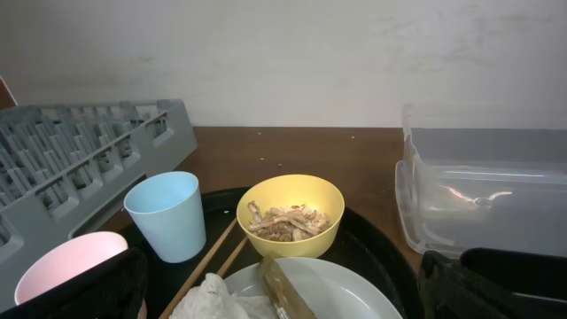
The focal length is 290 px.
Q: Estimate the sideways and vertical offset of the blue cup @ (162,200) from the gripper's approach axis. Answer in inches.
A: 5.6 in to the left / 4.5 in down
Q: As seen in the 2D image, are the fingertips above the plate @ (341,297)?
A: yes
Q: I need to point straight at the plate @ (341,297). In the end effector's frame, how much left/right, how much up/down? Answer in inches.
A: 2.1 in to the right / 6.0 in down
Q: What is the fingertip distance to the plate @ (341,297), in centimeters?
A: 19.8 cm
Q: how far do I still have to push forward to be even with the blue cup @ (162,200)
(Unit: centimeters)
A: 21.5 cm
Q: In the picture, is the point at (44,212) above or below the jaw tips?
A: above
